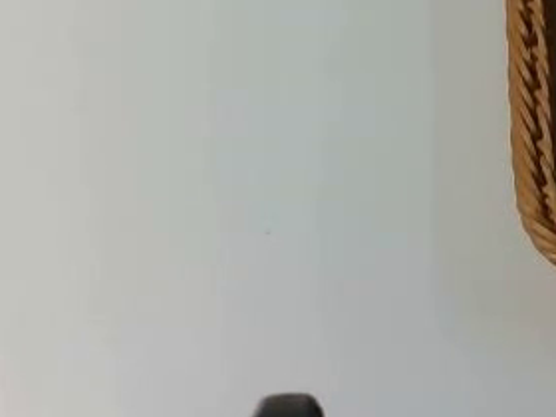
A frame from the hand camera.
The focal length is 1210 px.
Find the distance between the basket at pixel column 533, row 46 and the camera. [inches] Approx. 18.3 in.
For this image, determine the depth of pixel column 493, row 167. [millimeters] Approx. 518 mm.
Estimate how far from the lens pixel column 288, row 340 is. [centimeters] Approx. 48.0 cm.
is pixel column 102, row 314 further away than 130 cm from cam No.
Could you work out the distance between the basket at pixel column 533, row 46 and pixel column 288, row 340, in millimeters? Approx. 149 mm.
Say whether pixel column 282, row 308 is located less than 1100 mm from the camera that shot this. Yes.
